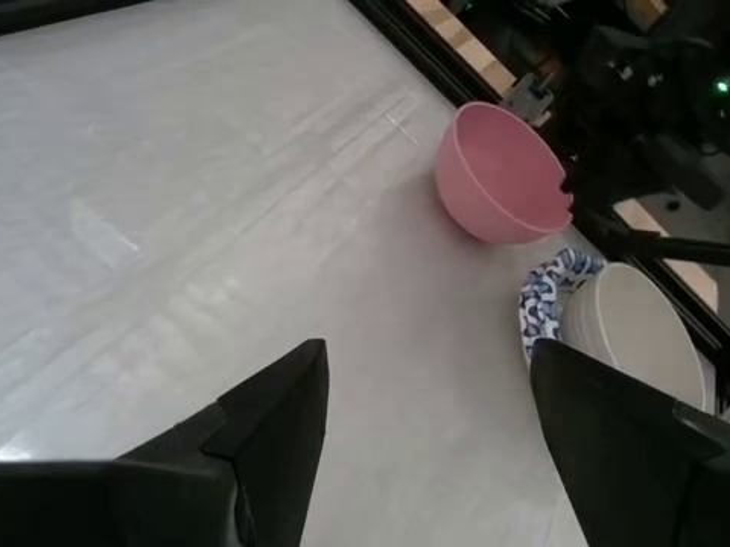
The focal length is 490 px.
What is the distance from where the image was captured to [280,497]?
0.247 feet

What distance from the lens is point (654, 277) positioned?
24.12 inches

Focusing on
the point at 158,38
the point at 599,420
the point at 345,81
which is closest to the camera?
the point at 599,420

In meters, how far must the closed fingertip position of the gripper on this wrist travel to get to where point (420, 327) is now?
0.30

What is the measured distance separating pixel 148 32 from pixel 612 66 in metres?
0.36

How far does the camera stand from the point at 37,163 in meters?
0.31

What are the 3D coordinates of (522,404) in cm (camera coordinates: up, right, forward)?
(-11.4, 13.7, 42.0)

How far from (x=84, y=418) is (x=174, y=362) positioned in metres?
0.05

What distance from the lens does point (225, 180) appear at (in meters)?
0.38

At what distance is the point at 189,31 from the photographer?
43.0 cm

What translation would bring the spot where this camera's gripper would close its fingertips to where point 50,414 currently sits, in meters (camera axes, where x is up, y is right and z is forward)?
(-0.051, -0.172, 0.142)

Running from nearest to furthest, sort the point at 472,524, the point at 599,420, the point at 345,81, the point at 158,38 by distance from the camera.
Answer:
the point at 599,420, the point at 472,524, the point at 158,38, the point at 345,81

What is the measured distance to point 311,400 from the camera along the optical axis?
90 mm

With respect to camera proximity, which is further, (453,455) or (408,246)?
(408,246)

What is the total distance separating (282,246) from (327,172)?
96 mm

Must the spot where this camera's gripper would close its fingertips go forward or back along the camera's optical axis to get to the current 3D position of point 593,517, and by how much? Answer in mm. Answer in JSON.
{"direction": "back", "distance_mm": 30}

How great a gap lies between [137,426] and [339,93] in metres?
0.36

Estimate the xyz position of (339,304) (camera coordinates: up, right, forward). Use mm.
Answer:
(-24, -19, 374)

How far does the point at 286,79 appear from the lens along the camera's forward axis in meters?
0.46

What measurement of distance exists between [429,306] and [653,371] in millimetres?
228

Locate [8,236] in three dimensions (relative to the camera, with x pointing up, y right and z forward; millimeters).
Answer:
(21, -201, 283)

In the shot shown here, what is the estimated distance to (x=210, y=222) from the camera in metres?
0.35

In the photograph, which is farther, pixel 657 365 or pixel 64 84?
pixel 657 365

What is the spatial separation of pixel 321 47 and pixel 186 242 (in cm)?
28.5

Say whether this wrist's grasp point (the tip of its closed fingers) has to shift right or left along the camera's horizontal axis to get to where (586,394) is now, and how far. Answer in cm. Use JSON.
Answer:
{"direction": "right", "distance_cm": 2.2}

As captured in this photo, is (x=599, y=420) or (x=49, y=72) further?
(x=49, y=72)

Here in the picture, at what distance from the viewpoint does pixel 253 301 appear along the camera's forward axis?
34.0cm
